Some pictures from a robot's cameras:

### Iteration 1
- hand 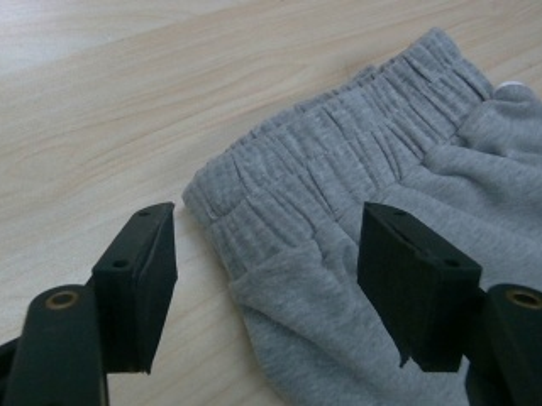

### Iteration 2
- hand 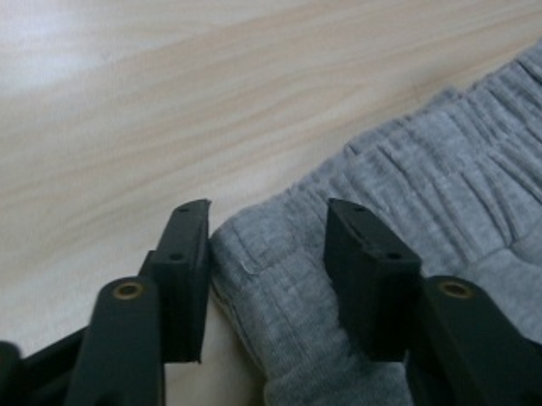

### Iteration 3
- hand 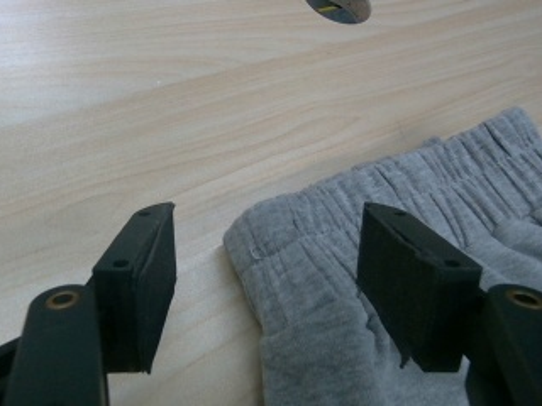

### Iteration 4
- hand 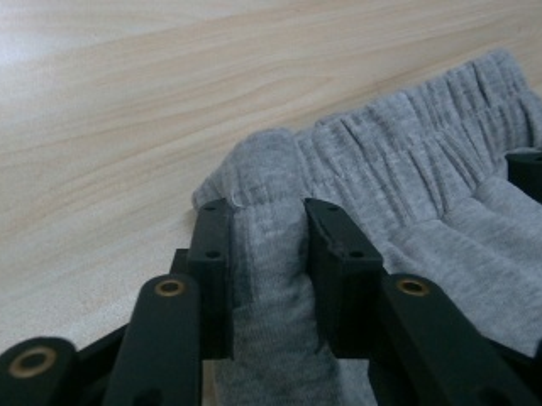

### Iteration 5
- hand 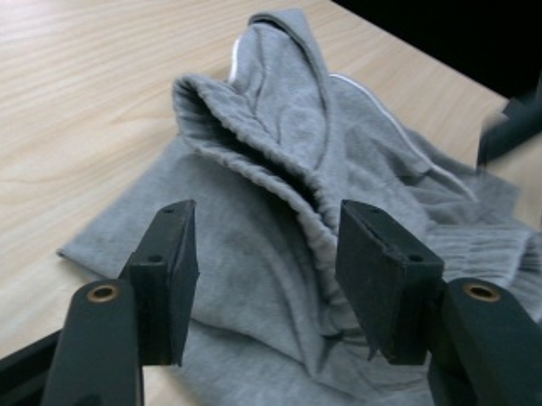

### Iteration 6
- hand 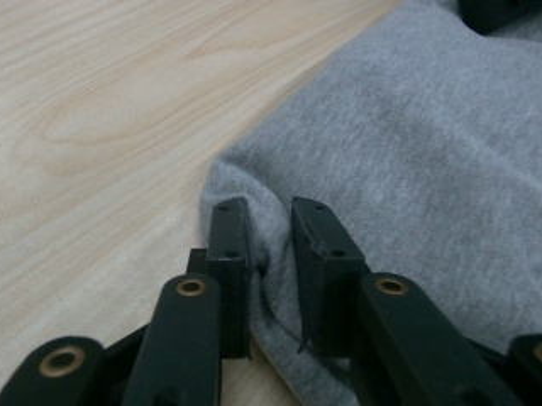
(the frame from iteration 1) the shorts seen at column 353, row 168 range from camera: 18 cm.
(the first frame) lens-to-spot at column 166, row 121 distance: 18 cm.
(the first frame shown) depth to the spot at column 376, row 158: 19 cm.
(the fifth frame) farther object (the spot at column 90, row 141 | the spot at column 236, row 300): The spot at column 90, row 141.
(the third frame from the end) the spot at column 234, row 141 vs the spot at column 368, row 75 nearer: The spot at column 234, row 141.
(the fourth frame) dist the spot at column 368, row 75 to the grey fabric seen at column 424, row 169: 6 cm.
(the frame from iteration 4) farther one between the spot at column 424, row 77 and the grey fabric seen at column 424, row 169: The spot at column 424, row 77.
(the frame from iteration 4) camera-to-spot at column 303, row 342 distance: 9 cm.
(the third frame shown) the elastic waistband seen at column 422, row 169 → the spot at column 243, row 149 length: 9 cm.
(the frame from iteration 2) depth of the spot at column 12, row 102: 13 cm.
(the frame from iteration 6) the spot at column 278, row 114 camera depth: 13 cm.
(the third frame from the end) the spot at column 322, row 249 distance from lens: 9 cm.
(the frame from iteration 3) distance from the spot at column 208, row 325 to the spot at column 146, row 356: 6 cm.
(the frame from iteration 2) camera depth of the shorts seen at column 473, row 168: 14 cm.
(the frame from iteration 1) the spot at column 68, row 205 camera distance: 15 cm.
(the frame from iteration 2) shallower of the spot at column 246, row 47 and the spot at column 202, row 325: The spot at column 202, row 325.
